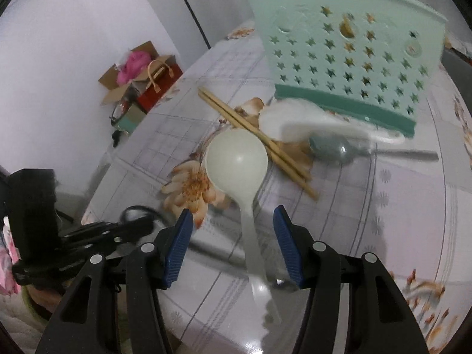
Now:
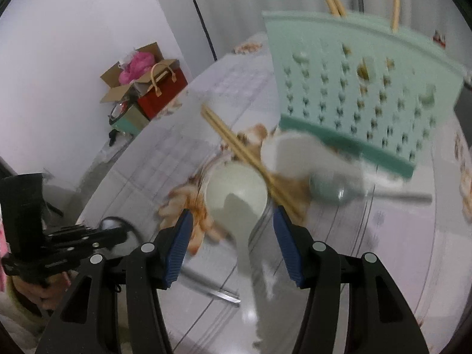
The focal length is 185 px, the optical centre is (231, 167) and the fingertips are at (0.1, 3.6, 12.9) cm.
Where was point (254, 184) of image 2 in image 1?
[254, 150]
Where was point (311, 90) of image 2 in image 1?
[300, 55]
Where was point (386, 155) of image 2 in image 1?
[384, 112]
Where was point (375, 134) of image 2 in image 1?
[369, 91]
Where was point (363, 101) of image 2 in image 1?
[351, 59]
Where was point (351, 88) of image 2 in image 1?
[338, 47]
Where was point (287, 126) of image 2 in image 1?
[283, 96]
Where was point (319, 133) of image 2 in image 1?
[314, 97]
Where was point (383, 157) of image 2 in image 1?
[381, 114]
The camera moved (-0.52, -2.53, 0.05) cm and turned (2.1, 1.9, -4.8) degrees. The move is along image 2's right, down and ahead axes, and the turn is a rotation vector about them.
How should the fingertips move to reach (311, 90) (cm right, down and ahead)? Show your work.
In image 1: (300, 55)
Lens distortion: too large to triangulate
Depth by eye ~ 15.7 cm
Right of the camera ~ 7.7 cm
Down from the camera ~ -7.5 cm
Offset = (right, down, depth) - fingertips = (7.7, -7.5, 15.7) - (0.1, 3.6, 12.9) = (7.6, -11.1, 2.8) cm
Would closing now pinch that exact spot? no
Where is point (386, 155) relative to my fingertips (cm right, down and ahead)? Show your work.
In image 1: (384, 112)
Lens distortion: too large to triangulate
Depth by eye ~ 14.5 cm
Right of the camera ~ 16.3 cm
Down from the camera ~ -1.2 cm
Offset = (right, down, depth) - fingertips = (16.3, -1.2, 14.5) - (0.1, 3.6, 12.9) = (16.2, -4.8, 1.6) cm
Would closing now pinch that exact spot? no
